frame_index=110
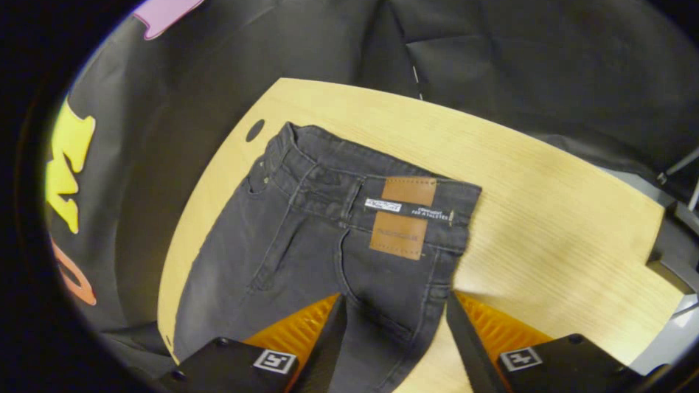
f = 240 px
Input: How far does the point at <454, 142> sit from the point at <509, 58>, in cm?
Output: 63.3
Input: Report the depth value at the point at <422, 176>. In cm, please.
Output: 18.4
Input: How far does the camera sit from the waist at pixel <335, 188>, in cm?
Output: 23.4
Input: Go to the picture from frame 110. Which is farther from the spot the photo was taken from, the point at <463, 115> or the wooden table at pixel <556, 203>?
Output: point at <463, 115>
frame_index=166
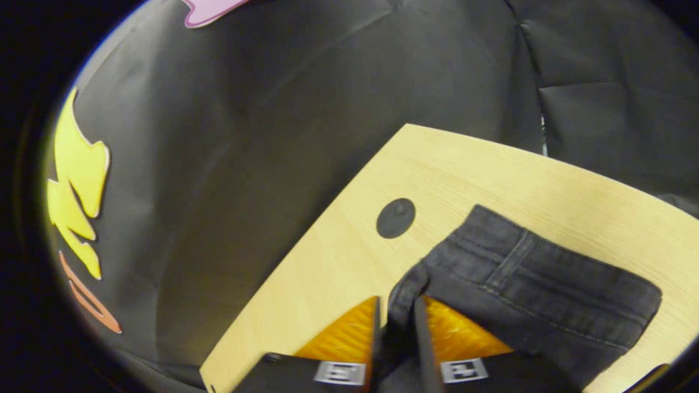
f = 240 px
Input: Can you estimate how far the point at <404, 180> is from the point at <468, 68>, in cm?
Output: 28.3
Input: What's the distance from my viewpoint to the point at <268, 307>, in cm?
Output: 35.8
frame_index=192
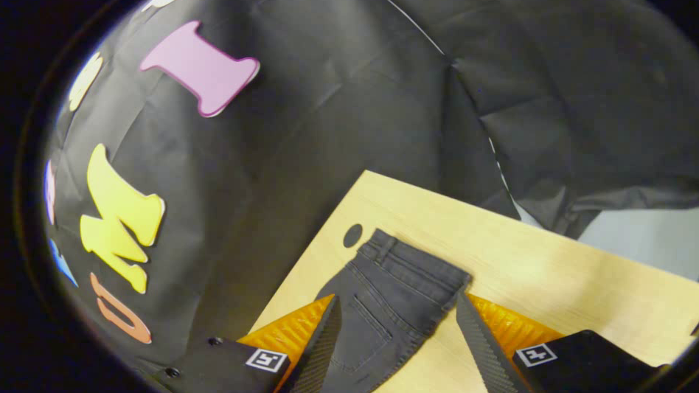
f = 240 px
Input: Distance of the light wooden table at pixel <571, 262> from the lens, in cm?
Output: 13.0
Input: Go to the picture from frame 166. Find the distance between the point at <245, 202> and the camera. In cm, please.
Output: 34.2
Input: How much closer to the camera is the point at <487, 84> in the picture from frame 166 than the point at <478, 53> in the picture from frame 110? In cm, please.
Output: 16.6
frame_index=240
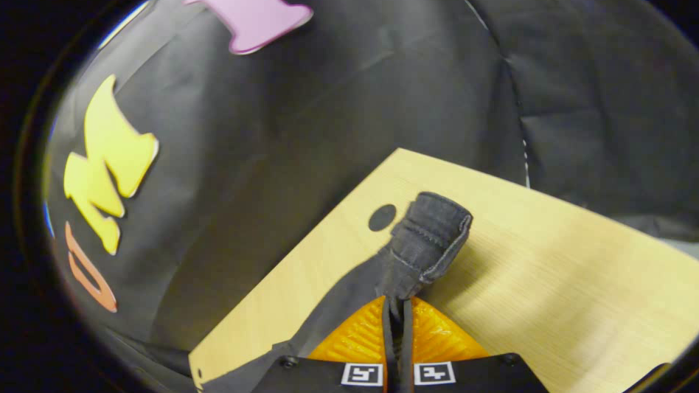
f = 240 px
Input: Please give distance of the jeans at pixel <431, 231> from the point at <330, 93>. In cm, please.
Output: 38.7
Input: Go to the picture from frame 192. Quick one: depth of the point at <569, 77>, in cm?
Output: 32.2
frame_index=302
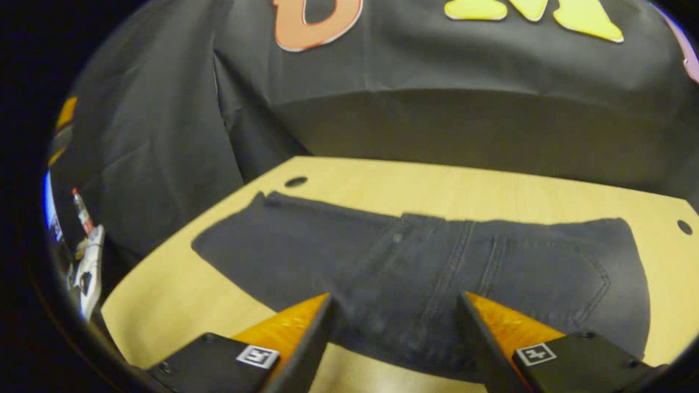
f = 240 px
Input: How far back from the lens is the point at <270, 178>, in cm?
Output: 62.2
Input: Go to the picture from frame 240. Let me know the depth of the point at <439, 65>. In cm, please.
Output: 41.9
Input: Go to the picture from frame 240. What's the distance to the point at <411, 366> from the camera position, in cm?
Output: 6.3
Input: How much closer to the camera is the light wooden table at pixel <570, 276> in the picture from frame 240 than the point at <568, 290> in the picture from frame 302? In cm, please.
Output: 2.6
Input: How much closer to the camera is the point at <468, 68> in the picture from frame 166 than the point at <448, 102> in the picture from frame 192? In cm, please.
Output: 21.8
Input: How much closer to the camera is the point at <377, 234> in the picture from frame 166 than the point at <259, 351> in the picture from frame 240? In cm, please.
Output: 5.4
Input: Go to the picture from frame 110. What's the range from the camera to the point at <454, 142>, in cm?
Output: 17.9
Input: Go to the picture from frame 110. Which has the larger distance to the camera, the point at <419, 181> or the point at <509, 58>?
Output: point at <509, 58>
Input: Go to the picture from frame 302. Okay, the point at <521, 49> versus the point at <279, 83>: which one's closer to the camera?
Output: point at <521, 49>
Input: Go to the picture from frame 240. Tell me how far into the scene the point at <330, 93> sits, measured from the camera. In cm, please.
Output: 41.2
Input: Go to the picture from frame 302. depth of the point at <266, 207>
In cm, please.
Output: 44.5
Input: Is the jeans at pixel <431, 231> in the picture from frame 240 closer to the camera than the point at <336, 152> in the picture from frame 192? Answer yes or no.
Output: yes
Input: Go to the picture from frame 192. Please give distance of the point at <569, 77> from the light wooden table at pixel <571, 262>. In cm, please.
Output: 58.4
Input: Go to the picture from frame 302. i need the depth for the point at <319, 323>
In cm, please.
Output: 11.2
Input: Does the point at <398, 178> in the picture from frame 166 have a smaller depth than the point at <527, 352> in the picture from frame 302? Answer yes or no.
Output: no
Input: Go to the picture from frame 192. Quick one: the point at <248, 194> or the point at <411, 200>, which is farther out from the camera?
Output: point at <248, 194>
